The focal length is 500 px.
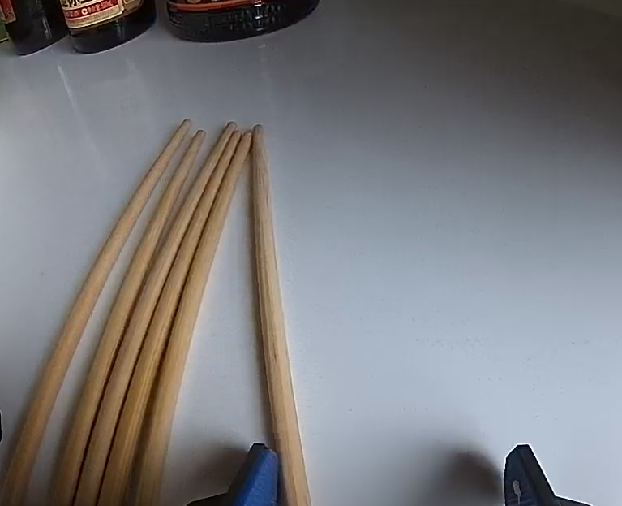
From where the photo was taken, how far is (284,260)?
166 mm

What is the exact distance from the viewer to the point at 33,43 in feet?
1.149

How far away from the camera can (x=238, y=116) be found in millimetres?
228

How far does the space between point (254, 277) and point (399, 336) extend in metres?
0.051

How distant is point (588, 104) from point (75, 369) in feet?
0.839

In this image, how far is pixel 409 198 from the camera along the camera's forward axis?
180 millimetres

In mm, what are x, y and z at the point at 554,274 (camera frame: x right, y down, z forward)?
(80, 5, 152)

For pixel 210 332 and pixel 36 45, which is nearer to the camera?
pixel 210 332

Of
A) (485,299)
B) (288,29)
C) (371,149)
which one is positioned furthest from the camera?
(288,29)

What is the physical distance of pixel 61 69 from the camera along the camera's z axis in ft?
1.023

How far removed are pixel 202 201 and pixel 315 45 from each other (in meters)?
0.140

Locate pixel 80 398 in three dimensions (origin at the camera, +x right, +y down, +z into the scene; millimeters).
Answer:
(-73, 41, 139)

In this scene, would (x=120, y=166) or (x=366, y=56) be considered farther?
(x=366, y=56)

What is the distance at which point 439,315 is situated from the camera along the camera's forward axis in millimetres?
146

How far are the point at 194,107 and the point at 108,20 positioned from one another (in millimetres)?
137

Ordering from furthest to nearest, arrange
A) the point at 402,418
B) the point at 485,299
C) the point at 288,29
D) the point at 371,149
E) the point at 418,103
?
the point at 288,29 > the point at 418,103 > the point at 371,149 > the point at 485,299 > the point at 402,418

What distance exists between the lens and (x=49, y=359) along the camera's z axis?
151 millimetres

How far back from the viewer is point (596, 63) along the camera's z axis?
0.253 metres

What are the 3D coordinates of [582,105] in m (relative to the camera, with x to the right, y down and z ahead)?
(0.133, -0.081, 0.220)

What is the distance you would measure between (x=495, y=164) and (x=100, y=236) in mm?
159

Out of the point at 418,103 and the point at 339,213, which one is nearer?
the point at 339,213

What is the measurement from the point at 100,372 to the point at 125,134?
135mm

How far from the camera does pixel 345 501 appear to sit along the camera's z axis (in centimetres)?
11.3
